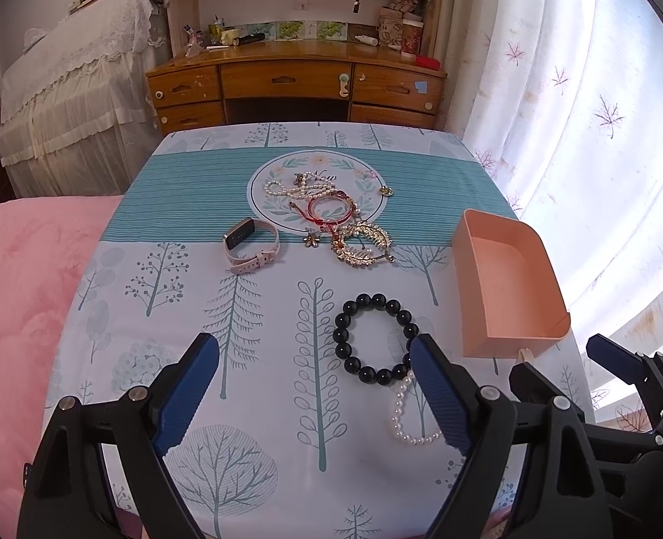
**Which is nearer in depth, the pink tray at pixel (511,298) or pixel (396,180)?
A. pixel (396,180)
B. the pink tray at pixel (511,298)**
B. the pink tray at pixel (511,298)

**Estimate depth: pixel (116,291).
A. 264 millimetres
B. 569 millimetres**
A. 264 millimetres

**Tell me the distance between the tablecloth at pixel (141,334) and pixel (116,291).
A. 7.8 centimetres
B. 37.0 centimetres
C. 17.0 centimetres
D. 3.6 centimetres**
A. 7.8 centimetres

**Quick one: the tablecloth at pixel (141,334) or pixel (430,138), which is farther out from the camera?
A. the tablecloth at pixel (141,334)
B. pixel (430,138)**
B. pixel (430,138)

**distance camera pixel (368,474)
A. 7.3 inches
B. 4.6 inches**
A. 7.3 inches

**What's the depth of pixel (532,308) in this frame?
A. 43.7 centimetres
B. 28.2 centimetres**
B. 28.2 centimetres

